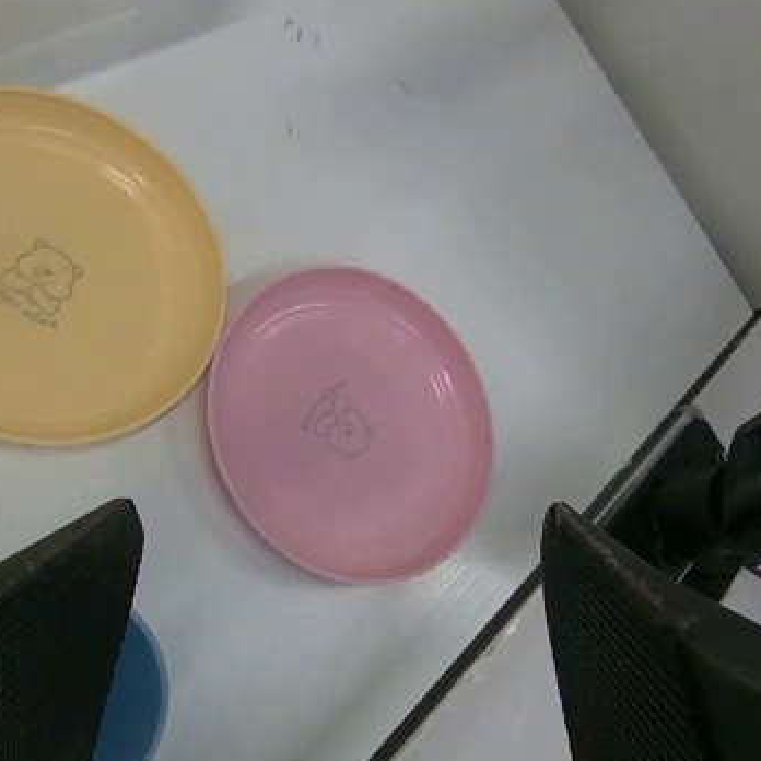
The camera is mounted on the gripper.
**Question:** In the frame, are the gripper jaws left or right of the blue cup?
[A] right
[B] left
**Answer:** [A]

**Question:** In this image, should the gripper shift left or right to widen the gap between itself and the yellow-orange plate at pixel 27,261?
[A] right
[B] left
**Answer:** [A]

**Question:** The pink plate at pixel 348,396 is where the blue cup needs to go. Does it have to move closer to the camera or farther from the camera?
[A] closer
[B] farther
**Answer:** [B]

